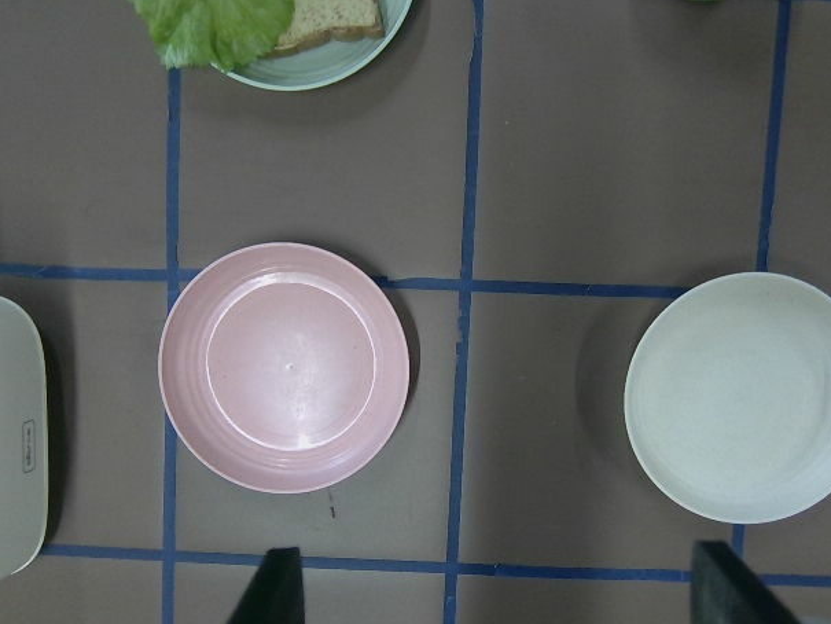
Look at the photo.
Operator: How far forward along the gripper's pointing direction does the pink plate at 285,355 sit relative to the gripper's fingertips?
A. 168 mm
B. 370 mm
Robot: B
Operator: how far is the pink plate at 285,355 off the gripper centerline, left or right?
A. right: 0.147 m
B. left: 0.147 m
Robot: B
